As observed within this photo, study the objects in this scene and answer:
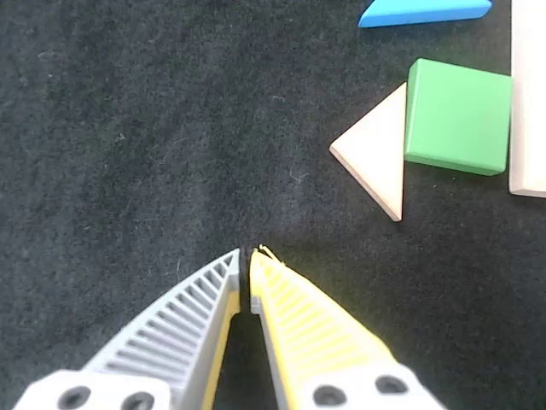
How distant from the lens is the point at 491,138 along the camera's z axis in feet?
0.44

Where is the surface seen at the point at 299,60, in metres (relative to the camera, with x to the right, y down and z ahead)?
(0.013, -0.051, 0.143)

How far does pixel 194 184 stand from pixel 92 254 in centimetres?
4.3

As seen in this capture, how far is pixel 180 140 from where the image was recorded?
0.459 ft

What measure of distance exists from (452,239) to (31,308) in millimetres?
149

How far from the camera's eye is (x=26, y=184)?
13.8cm

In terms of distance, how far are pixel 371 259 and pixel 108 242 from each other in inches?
3.65

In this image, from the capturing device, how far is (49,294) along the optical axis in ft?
0.44

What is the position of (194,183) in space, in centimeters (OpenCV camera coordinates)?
(-2.5, -0.6, 13.9)

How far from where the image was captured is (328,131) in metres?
0.14

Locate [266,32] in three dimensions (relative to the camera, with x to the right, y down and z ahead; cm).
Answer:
(0.1, -6.1, 14.3)

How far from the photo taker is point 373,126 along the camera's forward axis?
13.9 cm

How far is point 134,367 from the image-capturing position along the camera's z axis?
80mm

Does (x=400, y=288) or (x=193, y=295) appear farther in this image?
(x=400, y=288)

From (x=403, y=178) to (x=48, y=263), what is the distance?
0.423ft

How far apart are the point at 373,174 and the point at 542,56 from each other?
7.1 cm

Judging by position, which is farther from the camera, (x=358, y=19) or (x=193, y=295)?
(x=358, y=19)

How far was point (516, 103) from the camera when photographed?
14.2 centimetres

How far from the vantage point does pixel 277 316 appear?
0.10 m

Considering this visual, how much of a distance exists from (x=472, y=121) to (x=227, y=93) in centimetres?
8.7
